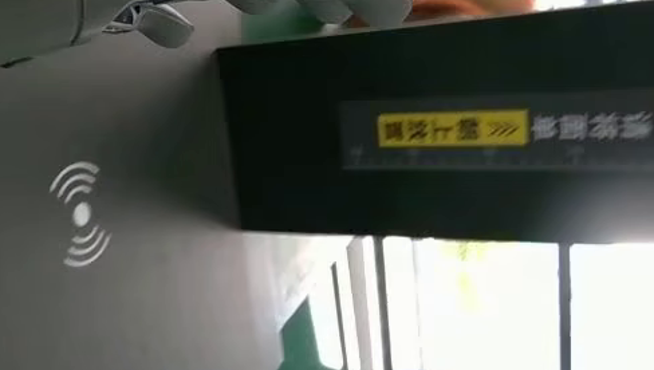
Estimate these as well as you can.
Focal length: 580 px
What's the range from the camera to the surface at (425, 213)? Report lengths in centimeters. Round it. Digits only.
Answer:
33
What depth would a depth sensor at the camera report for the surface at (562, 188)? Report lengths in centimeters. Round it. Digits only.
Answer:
30
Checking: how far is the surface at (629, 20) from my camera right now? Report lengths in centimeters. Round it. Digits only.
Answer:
27
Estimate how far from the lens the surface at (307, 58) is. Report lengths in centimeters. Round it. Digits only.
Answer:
33
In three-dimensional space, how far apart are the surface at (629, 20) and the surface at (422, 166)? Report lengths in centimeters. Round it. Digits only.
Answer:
12
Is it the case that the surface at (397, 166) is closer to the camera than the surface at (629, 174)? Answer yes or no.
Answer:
no
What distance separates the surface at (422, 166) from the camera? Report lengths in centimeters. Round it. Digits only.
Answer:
32
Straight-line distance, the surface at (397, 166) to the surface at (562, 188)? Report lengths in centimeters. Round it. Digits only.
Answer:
8
